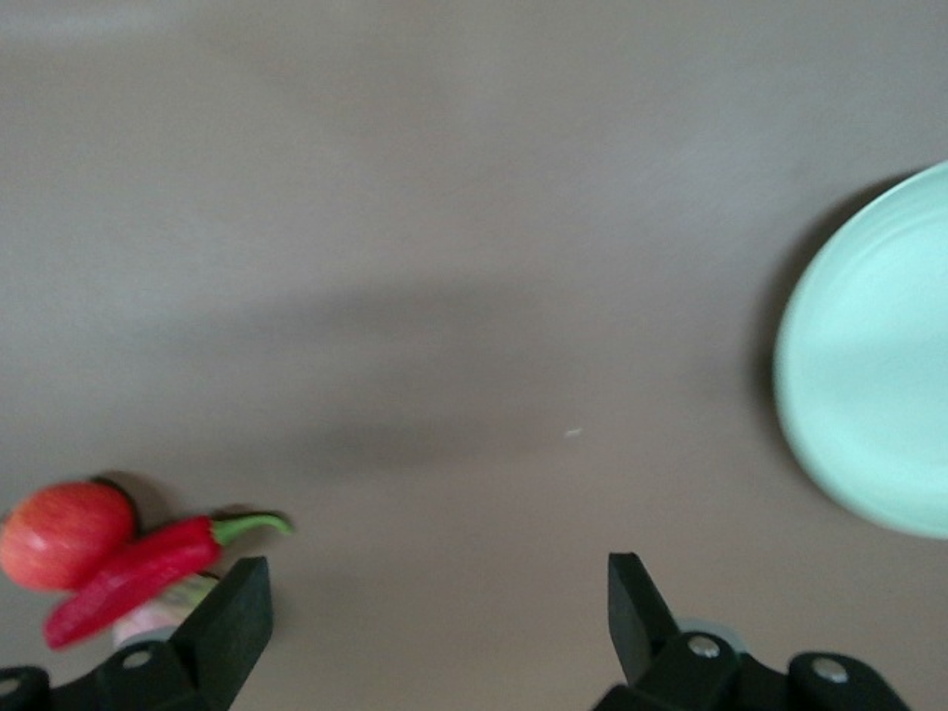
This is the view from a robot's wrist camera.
hey, in this photo is the chili located at 179,548 on the left or right side of the plate located at 861,363? Left.
Horizontally, is the gripper to the left or right of the apple located at 61,533 in the frame? Right.
can you tell me if the plate located at 861,363 is down or up from the chili located at 179,548 in the picture? Up.
